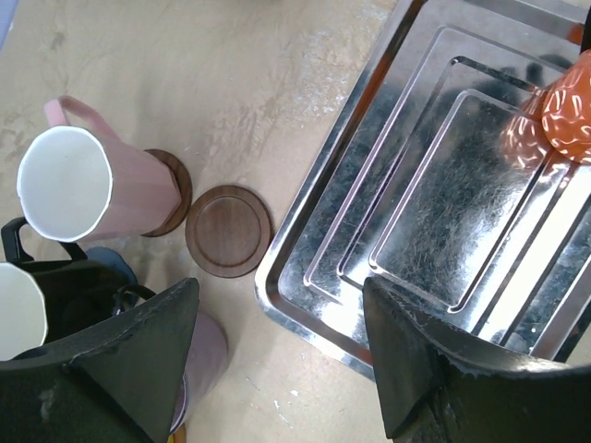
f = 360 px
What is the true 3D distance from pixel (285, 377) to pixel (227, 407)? 0.070 m
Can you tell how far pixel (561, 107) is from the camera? 0.261 m
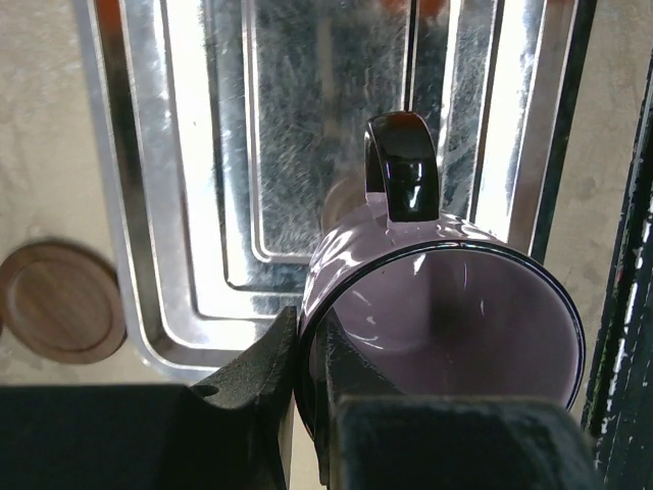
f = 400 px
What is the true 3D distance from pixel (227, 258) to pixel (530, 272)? 0.180 m
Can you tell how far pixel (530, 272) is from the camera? 0.129 m
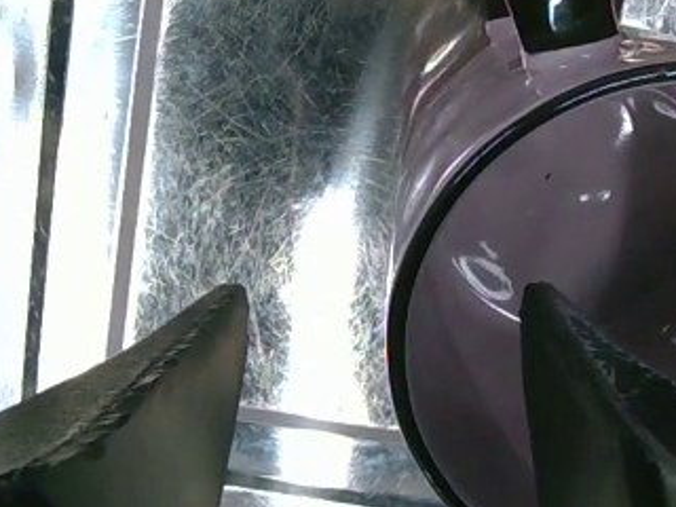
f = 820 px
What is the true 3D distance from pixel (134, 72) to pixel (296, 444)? 0.110 m
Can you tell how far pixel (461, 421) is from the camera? 0.142 m
